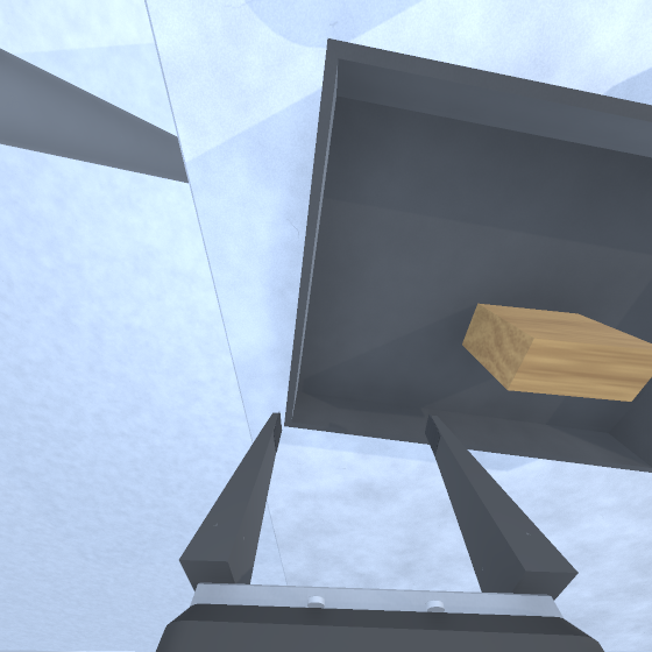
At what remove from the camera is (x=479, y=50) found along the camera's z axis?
116 mm

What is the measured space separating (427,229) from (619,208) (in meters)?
0.108

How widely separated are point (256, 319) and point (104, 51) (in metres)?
1.078

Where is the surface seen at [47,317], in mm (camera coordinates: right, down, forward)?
(-1178, -37, 1031)

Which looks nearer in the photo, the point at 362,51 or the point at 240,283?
the point at 362,51

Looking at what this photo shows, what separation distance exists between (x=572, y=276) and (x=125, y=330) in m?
1.359

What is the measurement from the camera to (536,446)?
0.185 metres

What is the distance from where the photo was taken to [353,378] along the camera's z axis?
0.194 metres

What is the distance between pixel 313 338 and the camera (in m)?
0.179

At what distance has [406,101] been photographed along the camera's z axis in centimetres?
11.5

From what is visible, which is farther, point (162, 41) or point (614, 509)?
point (614, 509)

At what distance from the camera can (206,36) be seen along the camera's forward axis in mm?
116

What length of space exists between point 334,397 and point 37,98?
0.446 m

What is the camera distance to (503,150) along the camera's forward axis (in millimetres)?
130

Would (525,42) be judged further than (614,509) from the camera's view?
No

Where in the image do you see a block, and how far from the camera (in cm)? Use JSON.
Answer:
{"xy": [558, 353], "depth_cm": 12.3}

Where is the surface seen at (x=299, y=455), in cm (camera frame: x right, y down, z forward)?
(-2.5, 12.6, 23.7)

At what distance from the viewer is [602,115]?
0.327 feet

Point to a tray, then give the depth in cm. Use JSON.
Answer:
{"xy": [459, 236], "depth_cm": 14.8}
